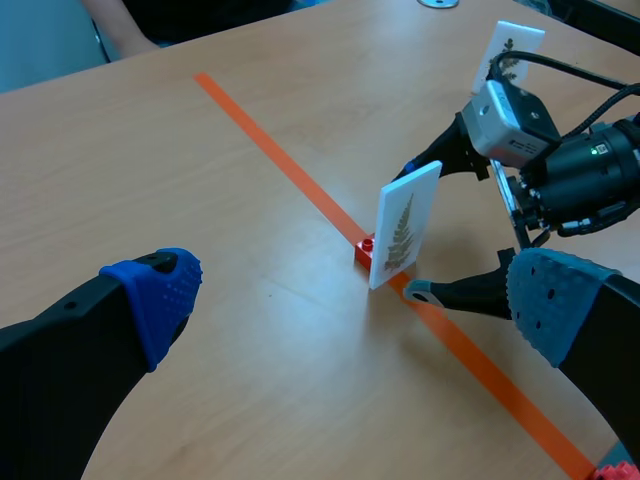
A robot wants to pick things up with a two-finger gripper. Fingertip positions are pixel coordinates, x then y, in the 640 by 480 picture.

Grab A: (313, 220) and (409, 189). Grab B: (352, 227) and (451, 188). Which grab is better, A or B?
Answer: B

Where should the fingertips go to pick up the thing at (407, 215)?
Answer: [[360, 233], [449, 190]]

